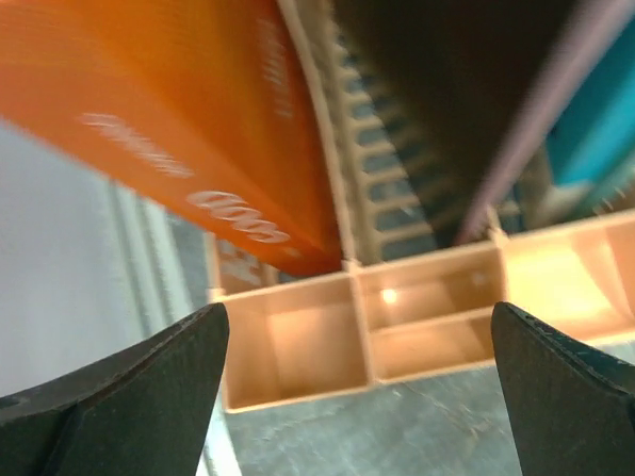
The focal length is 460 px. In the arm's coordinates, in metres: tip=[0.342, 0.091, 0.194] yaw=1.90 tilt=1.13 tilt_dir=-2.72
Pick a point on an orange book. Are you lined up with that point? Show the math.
Orange book: pixel (156, 85)
Spot straight below the gripper: (410, 343)
Error right in the image ≈ -0.043 m
Error up in the image ≈ 0.055 m
Image right, in the arm's axes = (cos(yaw), sin(yaw)) = (cos(1.90), sin(1.90)) = (-0.323, 0.946)
Image up, in the arm's axes = (-sin(yaw), cos(yaw)) = (-0.946, -0.323)
Move = error right · image right + error up · image up = -0.043 · (-0.323, 0.946) + 0.055 · (-0.946, -0.323) = (-0.038, -0.058) m
New position = tip + move = (0.342, 0.091) + (-0.038, -0.058) = (0.304, 0.033) m
Length of the move = √((-0.038)² + (-0.058)²) = 0.069 m
Lined up (within 0.02 m)? 0.069 ≥ 0.02, so no
